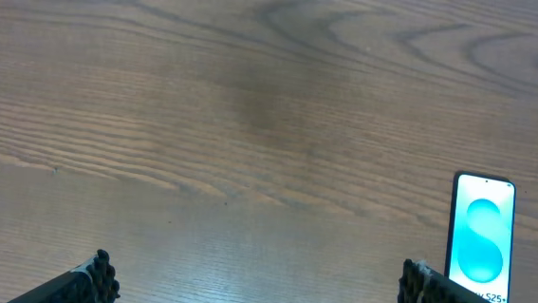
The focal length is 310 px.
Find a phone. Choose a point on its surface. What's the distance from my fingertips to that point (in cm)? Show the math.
Where the fingertips would meet: pixel (256, 280), depth ≈ 9.5 cm
Phone: pixel (481, 219), depth ≈ 37.9 cm
Ahead = object depth − fingertip depth = 37.9 − 9.5 = 28.4 cm
Right of the fingertips ≈ 27.7 cm
Down from the fingertips ≈ 2.7 cm
Straight-line distance = √(ahead² + right² + down²) = √(28.4² + 27.7² + 2.7²) = 39.8 cm
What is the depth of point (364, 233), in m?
0.38
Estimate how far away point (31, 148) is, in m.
0.38
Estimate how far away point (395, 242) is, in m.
0.38
